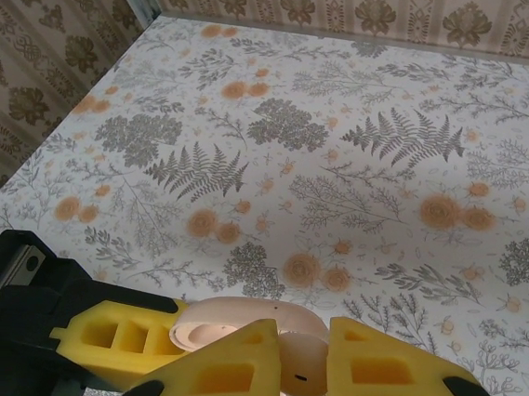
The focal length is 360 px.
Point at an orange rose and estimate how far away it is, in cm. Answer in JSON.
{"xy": [301, 267], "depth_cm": 41.5}
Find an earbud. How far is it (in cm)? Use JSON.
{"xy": [304, 352], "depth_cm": 8.7}
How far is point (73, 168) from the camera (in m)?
0.560
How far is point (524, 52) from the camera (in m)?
0.536
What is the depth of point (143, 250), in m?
0.462
